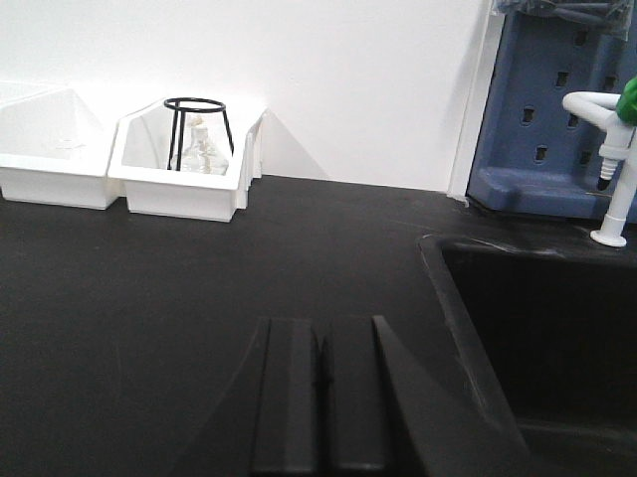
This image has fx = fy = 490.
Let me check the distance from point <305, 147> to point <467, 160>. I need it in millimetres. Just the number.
259
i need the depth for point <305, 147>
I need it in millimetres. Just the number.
800
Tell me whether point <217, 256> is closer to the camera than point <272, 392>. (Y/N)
N
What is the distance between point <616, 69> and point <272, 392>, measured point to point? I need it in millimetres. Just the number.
798
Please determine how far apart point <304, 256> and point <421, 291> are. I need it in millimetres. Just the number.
135
